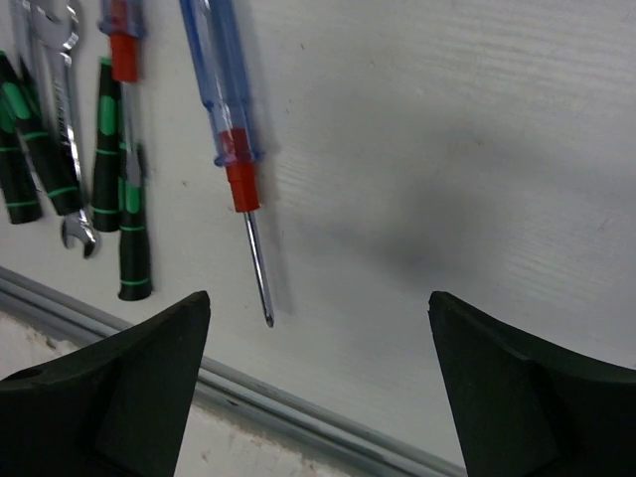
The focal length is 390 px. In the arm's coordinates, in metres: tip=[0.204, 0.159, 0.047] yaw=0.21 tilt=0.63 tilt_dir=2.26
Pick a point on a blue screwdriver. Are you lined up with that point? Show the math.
Blue screwdriver: at (209, 19)
Where the gripper would land if lowered straight down: (355, 253)
Error right in the picture ≈ -0.065 m
Error up in the picture ≈ 0.110 m
Picture right, in the arm's axes = (cos(yaw), sin(yaw)) = (cos(0.21), sin(0.21)) = (0.978, 0.208)
Picture up, in the arm's axes = (-sin(yaw), cos(yaw)) = (-0.208, 0.978)
Move = error right × picture right + error up × picture up = -0.065 × (0.978, 0.208) + 0.110 × (-0.208, 0.978) = (-0.086, 0.094) m
Goal = tip + move = (0.204, 0.159) + (-0.086, 0.094) = (0.118, 0.253) m
Length of the move = √((-0.086)² + 0.094²) = 0.127 m
Lined up (within 0.02 m)? 0.127 ≥ 0.02, so no
